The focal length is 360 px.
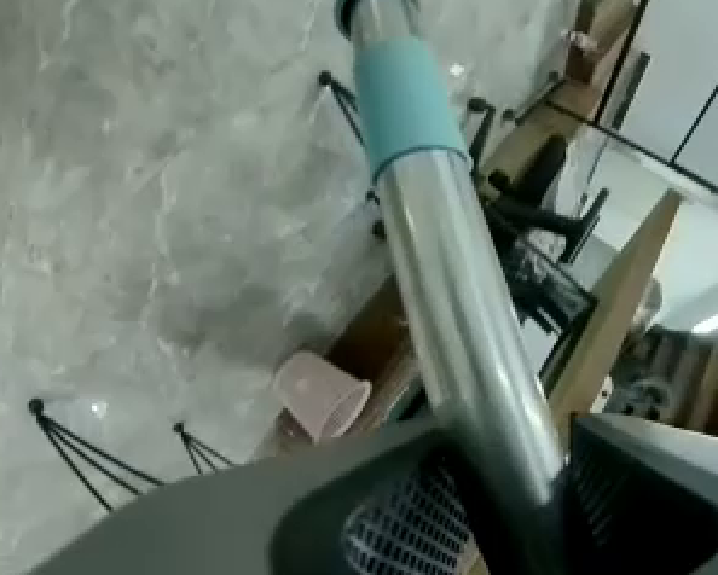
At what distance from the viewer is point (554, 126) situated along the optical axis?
156.8 cm

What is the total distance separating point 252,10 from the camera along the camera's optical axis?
0.58 m

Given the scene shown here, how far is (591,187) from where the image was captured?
3634mm

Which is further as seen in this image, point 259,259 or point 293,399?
point 293,399

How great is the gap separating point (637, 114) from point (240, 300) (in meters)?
3.39

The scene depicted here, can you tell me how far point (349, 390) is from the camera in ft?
4.21

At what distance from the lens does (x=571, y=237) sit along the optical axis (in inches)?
34.62

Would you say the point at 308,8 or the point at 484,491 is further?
the point at 308,8

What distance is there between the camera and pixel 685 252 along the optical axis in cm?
314.1

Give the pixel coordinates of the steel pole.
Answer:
(479, 324)

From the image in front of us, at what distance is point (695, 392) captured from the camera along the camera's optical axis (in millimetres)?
2169

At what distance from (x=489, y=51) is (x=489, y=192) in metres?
0.55

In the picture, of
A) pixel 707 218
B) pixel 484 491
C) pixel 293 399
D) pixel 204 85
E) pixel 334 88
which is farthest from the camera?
pixel 707 218

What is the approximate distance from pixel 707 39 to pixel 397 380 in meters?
3.11

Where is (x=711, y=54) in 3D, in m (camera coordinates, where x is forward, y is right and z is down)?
(1.460, 2.404, -1.757)

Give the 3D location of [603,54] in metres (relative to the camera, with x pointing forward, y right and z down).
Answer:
(1.519, 1.298, -1.386)

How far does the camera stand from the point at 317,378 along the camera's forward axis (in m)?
1.32

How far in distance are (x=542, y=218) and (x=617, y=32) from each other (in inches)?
73.55

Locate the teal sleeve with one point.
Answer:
(397, 83)
